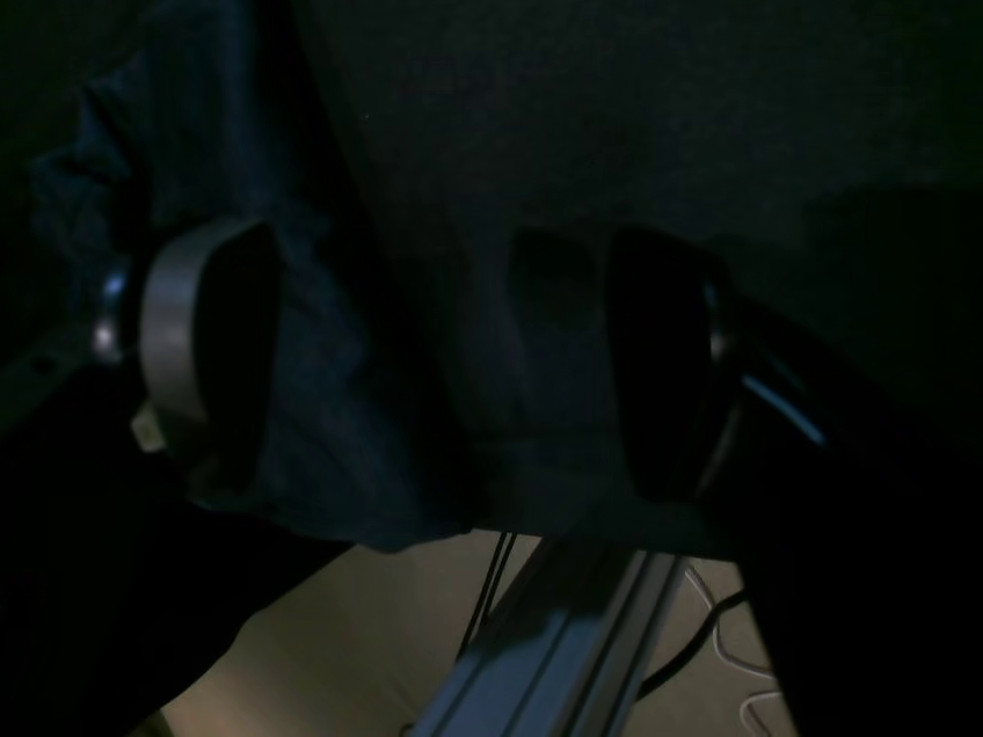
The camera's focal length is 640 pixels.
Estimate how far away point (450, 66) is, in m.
0.197
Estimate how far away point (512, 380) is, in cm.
23.1
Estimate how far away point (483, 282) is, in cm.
22.1
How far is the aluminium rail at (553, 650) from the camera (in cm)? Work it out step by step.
Actual size ≈ 8.3 cm
Endpoints: (489, 625), (640, 684)
Size in pixels = √((640 - 489)² + (684 - 625)²) = 162 px
Distance = focal length · actual size / size in pixels = 640 · 8.3 / 162 = 32.8 cm
